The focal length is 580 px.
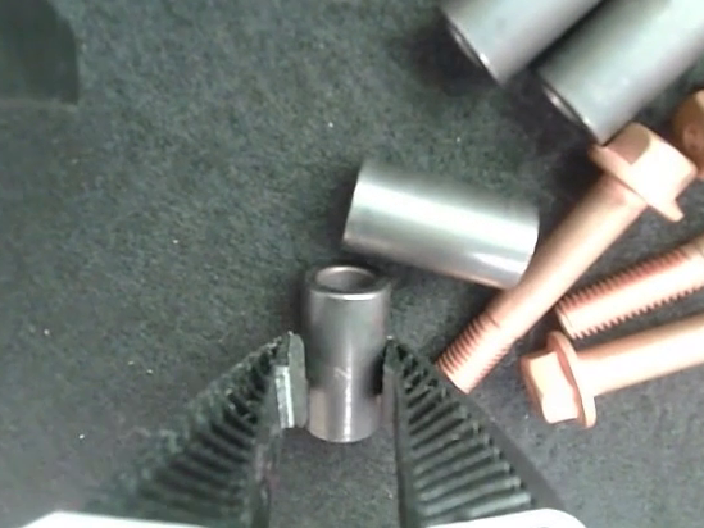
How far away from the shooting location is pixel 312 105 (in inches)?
5.18

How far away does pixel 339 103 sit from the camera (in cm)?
13.1

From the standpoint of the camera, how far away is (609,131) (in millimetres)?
115

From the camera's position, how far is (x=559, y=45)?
11.7 centimetres

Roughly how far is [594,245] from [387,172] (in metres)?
0.048

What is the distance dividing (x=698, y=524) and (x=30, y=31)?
21.5 cm

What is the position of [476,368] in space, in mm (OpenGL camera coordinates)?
(31, -26, -144)

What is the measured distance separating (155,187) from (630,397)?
0.131 meters

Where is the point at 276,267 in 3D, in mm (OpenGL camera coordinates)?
(-19, -1, -146)

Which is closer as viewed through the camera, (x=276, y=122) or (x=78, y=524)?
(x=78, y=524)

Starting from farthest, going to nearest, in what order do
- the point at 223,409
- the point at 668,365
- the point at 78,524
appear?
the point at 668,365, the point at 223,409, the point at 78,524

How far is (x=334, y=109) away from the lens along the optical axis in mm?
132

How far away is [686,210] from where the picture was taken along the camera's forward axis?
13.6cm

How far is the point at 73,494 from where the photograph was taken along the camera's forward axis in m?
0.174

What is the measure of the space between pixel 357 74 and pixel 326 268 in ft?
0.143

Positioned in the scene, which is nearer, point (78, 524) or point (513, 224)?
point (78, 524)

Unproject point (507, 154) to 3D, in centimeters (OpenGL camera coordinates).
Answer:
(3.5, 2.5, -13.4)

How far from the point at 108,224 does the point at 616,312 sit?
0.123 meters

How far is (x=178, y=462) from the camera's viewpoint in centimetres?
9.2

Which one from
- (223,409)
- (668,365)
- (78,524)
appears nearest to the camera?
(78,524)

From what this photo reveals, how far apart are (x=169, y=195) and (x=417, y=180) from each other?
0.197 ft

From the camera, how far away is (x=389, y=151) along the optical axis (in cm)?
13.5
